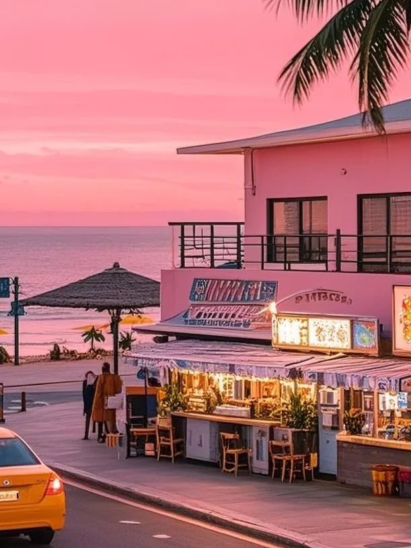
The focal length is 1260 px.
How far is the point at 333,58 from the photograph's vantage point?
57.3 ft

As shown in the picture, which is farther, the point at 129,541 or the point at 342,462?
the point at 342,462

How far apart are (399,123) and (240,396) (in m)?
6.58

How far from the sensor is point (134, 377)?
46612 mm

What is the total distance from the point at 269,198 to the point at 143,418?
6531 millimetres

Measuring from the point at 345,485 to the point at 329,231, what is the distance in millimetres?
7284

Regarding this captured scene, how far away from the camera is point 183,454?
1051 inches

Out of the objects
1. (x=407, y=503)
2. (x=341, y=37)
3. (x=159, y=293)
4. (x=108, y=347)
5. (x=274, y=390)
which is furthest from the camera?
(x=108, y=347)

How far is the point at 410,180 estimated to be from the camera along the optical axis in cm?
2649

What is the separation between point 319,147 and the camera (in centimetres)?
2892

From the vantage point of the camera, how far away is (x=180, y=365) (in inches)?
1035

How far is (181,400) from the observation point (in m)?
27.2

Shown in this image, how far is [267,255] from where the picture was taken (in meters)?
31.0

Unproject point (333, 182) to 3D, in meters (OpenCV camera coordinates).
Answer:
(2.90, -2.07, 28.64)

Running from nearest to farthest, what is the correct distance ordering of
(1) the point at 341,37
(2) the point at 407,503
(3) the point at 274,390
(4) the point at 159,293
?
(1) the point at 341,37 < (2) the point at 407,503 < (3) the point at 274,390 < (4) the point at 159,293

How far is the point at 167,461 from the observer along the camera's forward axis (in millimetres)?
26538

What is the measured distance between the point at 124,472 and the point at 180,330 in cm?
479

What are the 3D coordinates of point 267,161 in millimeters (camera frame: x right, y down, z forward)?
(1506, -2740, 30636)

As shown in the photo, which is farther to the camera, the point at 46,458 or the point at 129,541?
the point at 46,458

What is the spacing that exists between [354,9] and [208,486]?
9.75m

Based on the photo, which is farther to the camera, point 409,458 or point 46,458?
point 46,458

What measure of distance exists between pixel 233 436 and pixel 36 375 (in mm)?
24544

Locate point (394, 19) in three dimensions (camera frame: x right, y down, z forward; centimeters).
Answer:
(259, -348, 1721)
